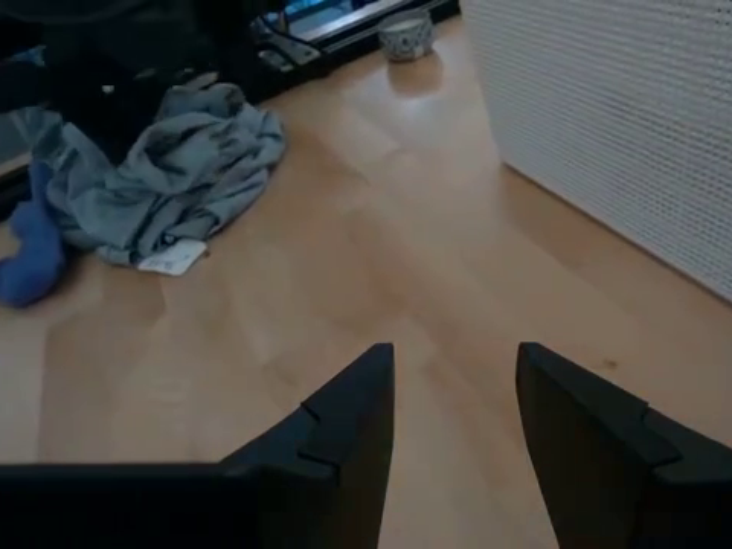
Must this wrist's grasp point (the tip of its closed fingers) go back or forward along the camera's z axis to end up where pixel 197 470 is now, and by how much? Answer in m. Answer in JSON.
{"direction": "back", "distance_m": 0.070}

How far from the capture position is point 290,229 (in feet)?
1.238

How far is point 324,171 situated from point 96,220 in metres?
0.178

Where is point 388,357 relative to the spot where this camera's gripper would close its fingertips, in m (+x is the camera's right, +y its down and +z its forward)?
(-0.015, -0.003, -0.012)

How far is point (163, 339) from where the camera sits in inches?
12.90

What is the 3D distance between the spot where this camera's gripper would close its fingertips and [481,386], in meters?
0.134

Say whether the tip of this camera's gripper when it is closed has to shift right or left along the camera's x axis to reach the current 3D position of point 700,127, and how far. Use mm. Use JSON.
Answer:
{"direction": "right", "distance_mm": 109}

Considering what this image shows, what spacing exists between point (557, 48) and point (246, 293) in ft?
0.771

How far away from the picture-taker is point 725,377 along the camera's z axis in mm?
198

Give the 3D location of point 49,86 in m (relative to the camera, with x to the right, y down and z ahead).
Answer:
(-0.219, -0.131, 0.361)

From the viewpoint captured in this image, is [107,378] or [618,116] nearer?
[618,116]

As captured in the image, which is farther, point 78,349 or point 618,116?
point 78,349

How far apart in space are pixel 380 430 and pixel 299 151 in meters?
0.411

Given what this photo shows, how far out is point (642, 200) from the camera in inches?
9.14

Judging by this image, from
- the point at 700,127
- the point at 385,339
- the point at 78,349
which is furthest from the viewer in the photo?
the point at 78,349

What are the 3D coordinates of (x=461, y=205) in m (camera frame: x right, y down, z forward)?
(0.066, -0.048, 0.337)

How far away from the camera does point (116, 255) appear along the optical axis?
1.311 ft

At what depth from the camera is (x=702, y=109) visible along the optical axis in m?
0.174

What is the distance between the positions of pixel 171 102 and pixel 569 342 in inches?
13.82

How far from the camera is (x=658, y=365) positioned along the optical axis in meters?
0.212

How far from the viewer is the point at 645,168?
0.219 m

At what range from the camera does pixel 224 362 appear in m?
0.296

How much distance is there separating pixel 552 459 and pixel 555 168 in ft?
0.793

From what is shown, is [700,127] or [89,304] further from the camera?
[89,304]

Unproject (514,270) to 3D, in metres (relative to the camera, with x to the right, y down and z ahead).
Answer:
(0.086, -0.002, 0.279)

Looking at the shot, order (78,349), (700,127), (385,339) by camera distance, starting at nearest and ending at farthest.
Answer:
1. (700,127)
2. (385,339)
3. (78,349)

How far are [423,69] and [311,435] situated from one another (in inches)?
20.41
